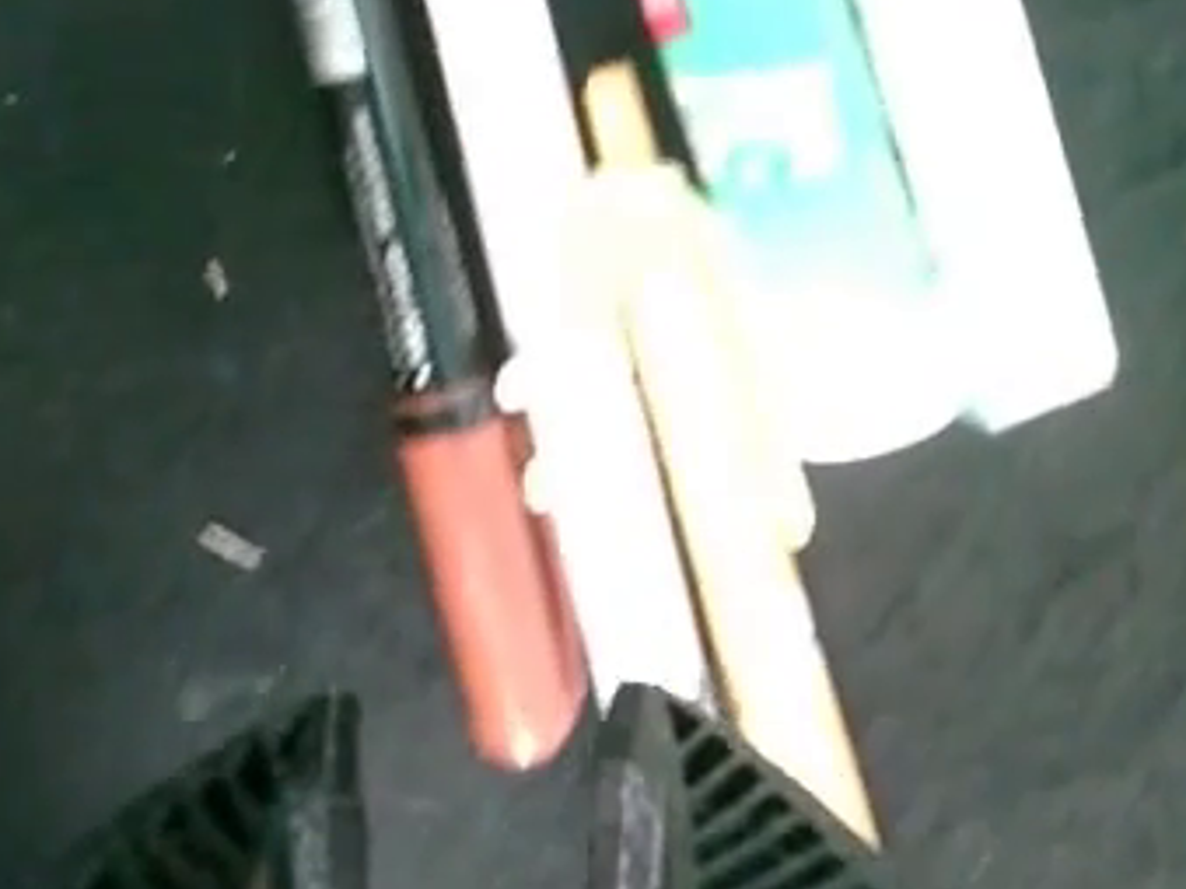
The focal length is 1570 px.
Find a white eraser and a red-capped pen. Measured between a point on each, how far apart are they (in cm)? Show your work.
White eraser: pixel (974, 117), depth ≈ 17.7 cm
Red-capped pen: pixel (372, 236), depth ≈ 17.4 cm
Gap in the image plane ≈ 6.9 cm
Depth gap = 17.7 − 17.4 = 0.3 cm
Distance = √(gap in the image plane² + depth gap²) = √(6.9² + 0.3²) = 6.9 cm
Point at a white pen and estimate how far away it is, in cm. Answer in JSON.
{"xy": [491, 183], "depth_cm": 17.3}
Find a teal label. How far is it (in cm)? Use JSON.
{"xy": [736, 26], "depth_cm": 16.9}
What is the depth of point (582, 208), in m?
0.175
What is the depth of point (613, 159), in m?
0.176
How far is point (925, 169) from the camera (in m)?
0.178
